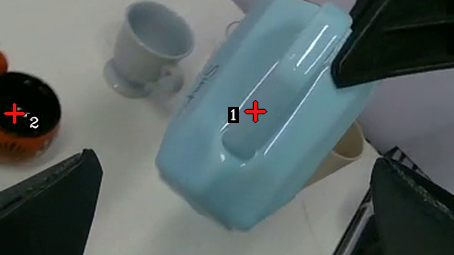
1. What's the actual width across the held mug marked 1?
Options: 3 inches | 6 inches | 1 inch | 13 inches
3 inches
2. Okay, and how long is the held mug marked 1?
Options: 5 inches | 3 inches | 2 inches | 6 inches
5 inches
